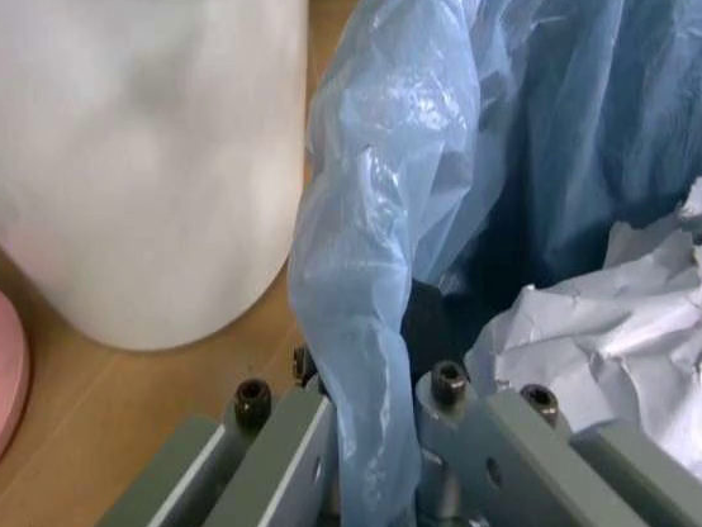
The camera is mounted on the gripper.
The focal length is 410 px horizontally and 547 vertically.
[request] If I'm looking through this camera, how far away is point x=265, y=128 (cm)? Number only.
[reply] 34.2
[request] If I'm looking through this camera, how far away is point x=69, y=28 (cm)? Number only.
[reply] 20.6
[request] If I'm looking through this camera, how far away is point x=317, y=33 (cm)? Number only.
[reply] 71.5
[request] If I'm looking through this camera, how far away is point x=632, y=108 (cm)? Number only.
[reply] 17.7
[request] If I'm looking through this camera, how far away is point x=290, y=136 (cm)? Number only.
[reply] 39.1
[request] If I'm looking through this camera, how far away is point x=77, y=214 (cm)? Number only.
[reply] 29.1
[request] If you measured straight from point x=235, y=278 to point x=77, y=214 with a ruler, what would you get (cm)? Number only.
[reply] 15.7
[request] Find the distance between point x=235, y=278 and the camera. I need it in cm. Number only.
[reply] 42.1
